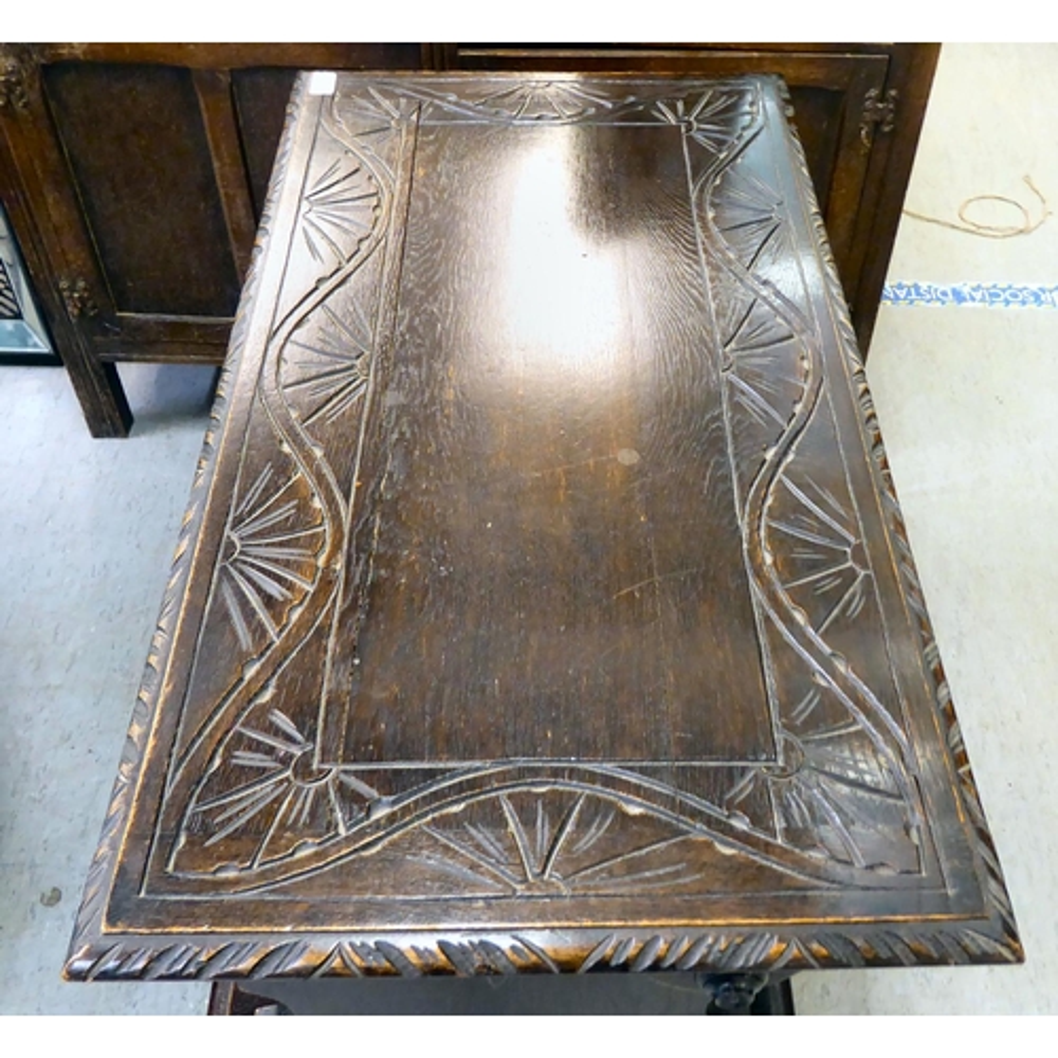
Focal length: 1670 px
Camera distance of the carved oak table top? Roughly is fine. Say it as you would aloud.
one hundred thirty-nine centimetres
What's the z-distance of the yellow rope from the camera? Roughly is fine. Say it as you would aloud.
two hundred ninety-five centimetres
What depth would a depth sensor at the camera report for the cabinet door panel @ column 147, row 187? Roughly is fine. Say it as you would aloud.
two hundred twenty centimetres
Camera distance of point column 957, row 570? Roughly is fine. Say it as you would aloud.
two hundred twenty-seven centimetres
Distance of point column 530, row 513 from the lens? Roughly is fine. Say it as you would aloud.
one hundred forty-four centimetres
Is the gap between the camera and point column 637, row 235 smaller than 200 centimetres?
yes
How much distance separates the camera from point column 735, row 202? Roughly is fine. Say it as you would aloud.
one hundred seventy-five centimetres
